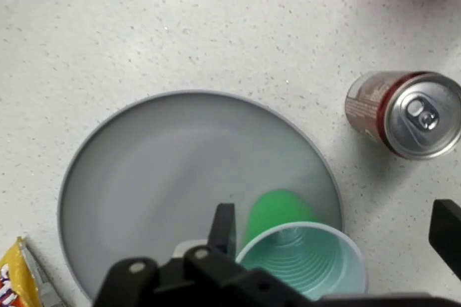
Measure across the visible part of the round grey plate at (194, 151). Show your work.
True span: about 24.0 cm
Edges: (58, 215), (312, 145)
Apparent span = sqrt((312 - 58)^2 + (215 - 145)^2) = 263 px
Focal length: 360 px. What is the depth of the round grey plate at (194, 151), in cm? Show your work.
Distance = focal length * true span / apparent span = 360 * 24.0 / 263 = 32.9 cm
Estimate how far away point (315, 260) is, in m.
0.313
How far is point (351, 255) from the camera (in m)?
0.252
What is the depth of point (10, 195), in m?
0.342
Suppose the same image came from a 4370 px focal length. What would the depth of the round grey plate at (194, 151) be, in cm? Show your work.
Distance = focal length * true span / apparent span = 4370 * 24.0 / 263 = 398.8 cm
